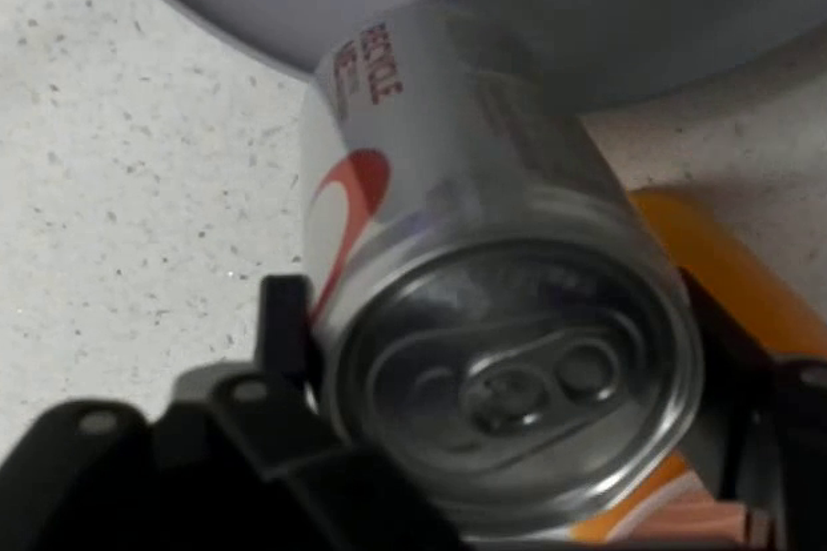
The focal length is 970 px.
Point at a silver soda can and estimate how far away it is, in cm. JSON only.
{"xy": [504, 328], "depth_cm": 13.9}
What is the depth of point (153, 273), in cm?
29.9
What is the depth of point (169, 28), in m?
0.259
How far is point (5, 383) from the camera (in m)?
0.321
